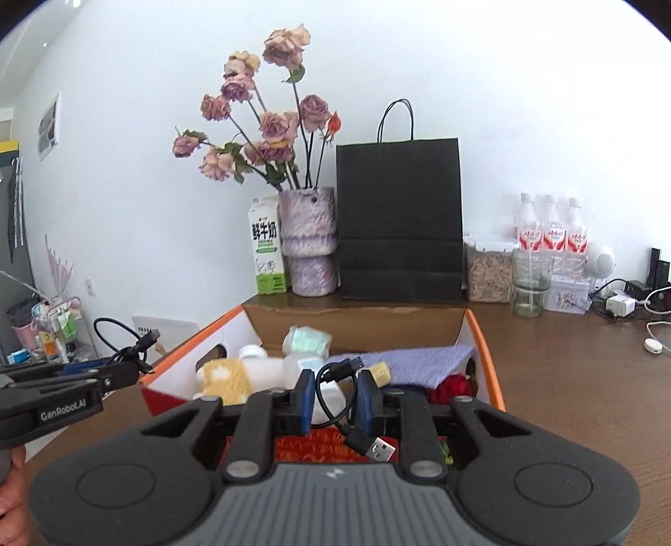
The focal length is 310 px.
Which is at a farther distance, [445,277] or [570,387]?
[445,277]

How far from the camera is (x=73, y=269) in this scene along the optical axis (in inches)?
50.68

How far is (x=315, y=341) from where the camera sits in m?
0.392

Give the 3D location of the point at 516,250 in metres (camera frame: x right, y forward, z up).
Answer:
(0.357, 0.537, 0.105)

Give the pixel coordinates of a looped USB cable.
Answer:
(335, 396)

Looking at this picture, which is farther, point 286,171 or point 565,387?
point 286,171

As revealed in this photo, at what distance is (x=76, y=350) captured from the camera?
1446 millimetres

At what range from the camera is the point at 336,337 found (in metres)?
0.453

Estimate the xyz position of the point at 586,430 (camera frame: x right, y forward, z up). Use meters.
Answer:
(0.268, 0.233, -0.136)

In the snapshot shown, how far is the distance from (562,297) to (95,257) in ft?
5.778

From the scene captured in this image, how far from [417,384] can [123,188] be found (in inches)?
49.64

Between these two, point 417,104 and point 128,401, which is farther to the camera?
point 417,104

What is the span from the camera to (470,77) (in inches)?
20.87

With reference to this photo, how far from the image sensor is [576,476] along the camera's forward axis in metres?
0.042

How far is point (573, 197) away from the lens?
0.544 m

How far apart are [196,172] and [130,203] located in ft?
1.283

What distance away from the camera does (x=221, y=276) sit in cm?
93.6

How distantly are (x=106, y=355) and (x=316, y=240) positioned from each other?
1513mm
